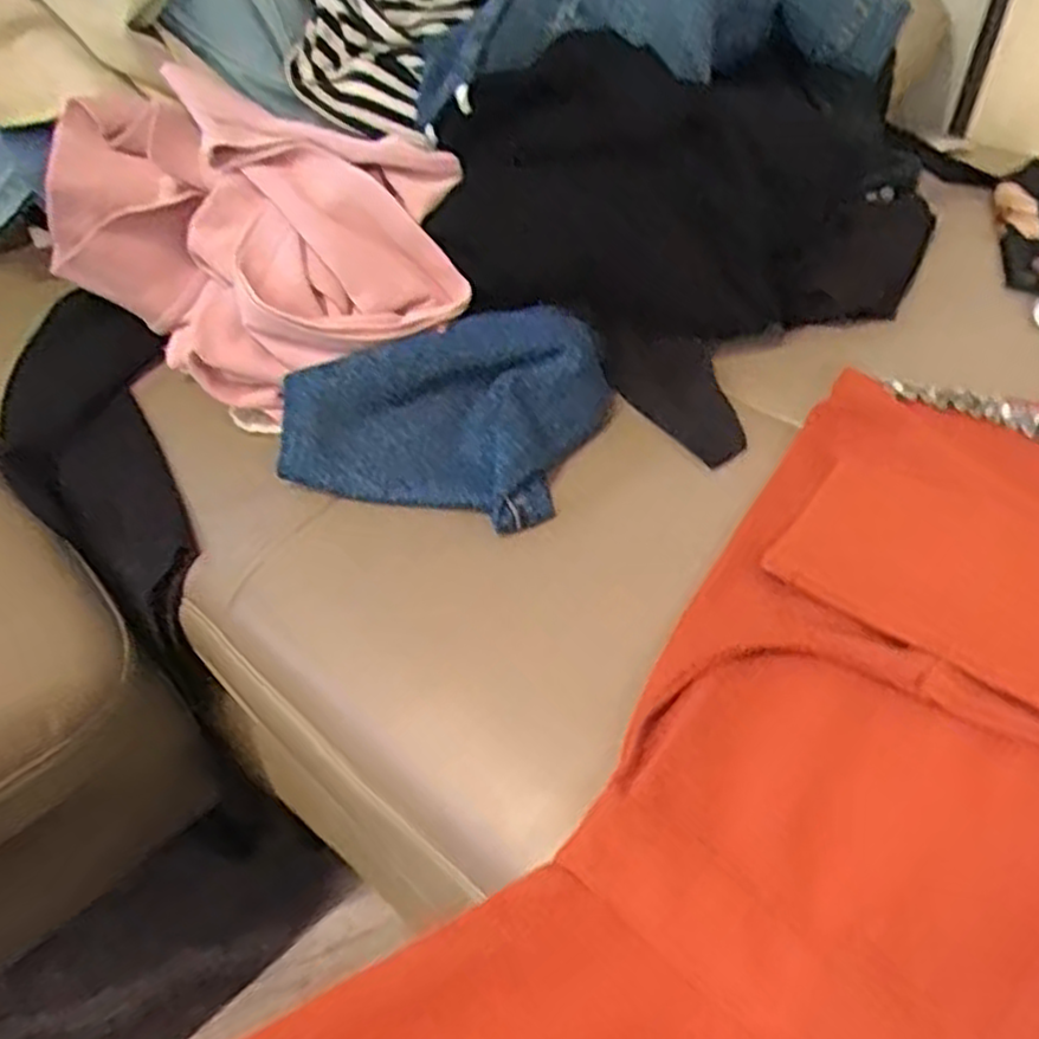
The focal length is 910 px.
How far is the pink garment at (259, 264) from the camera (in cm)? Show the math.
Endpoints: (52, 272), (460, 272)
Real size ≈ 27.2 cm
Apparent size = 460 - 52 = 408 px
Distance = focal length * real size / apparent size = 910 * 27.2 / 408 = 60.7 cm
